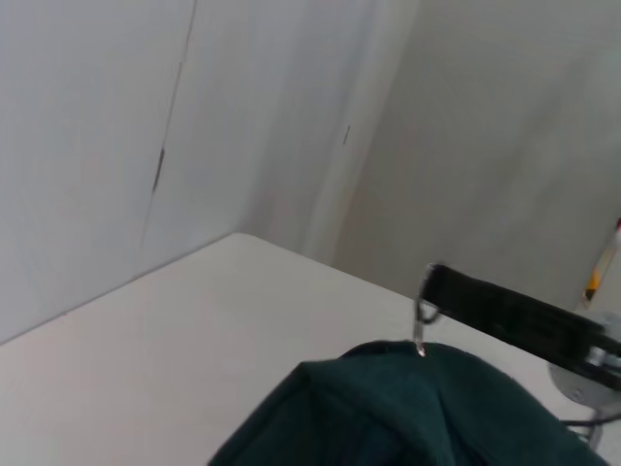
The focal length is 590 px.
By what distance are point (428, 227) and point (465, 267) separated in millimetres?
142

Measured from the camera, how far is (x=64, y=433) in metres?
0.39

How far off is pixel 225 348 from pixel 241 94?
0.29m

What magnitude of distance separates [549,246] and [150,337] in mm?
1218

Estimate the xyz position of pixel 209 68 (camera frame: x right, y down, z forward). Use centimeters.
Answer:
(-9.3, -16.3, 57.9)

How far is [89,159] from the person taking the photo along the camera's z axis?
18.20 inches

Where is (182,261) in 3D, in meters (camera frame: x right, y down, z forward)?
(-0.143, 0.031, 0.700)

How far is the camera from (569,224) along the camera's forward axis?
1.47 meters

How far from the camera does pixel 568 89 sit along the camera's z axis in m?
1.40

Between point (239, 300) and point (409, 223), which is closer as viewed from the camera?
point (239, 300)

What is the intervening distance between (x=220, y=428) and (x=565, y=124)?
125.8cm

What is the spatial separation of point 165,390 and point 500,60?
1247 millimetres

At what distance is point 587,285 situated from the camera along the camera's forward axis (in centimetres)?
148.0

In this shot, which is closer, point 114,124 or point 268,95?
point 114,124

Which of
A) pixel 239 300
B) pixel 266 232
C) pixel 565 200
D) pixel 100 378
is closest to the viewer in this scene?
pixel 100 378

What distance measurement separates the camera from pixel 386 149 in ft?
5.11

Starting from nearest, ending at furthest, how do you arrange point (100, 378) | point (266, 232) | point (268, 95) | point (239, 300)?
point (100, 378)
point (239, 300)
point (268, 95)
point (266, 232)

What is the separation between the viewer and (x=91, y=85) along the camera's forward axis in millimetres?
430

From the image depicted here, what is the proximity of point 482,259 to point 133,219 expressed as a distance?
116.7 centimetres

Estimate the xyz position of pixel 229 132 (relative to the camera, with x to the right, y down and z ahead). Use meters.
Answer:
(-0.086, -0.119, 0.682)

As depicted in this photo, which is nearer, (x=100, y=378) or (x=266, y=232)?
(x=100, y=378)

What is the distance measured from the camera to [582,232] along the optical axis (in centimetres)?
146.1

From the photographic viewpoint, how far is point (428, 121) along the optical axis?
150.9cm
